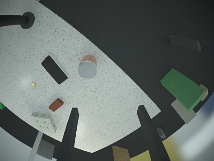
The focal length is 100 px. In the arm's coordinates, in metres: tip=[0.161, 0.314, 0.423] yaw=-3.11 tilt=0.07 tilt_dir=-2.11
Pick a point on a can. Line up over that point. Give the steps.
Can: pixel (87, 67)
Where the gripper would land: (98, 53)
Offset right in the picture ≈ -0.044 m
Offset up in the picture ≈ -0.029 m
Picture right, in the arm's axes = (cos(yaw), sin(yaw)) = (cos(-3.11), sin(-3.11)) = (-1.000, -0.032)
Picture up, in the arm's axes = (-sin(yaw), cos(yaw)) = (0.032, -1.000)
Move = offset right * picture right + offset up * picture up = -0.044 * (-1.000, -0.032) + (-0.029) * (0.032, -1.000) = (0.043, 0.030) m
Target = tip + move = (0.161, 0.314) + (0.043, 0.030) = (0.204, 0.344) m
Length of the move = sqrt(0.043^2 + 0.030^2) = 0.052 m
Lined up already (within 0.02 m)? 0.052 >= 0.02, so no
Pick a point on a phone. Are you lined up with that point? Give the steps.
Phone: pixel (54, 69)
Where the gripper would land: (98, 53)
Offset right in the picture ≈ -0.226 m
Offset up in the picture ≈ -0.068 m
Picture right, in the arm's axes = (cos(yaw), sin(yaw)) = (cos(-3.11), sin(-3.11)) = (-1.000, -0.032)
Picture up, in the arm's axes = (-sin(yaw), cos(yaw)) = (0.032, -1.000)
Move = offset right * picture right + offset up * picture up = -0.226 * (-1.000, -0.032) + (-0.068) * (0.032, -1.000) = (0.224, 0.075) m
Target = tip + move = (0.161, 0.314) + (0.224, 0.075) = (0.385, 0.389) m
Length of the move = sqrt(0.224^2 + 0.075^2) = 0.236 m
Lined up (within 0.02 m)? 0.236 >= 0.02, so no
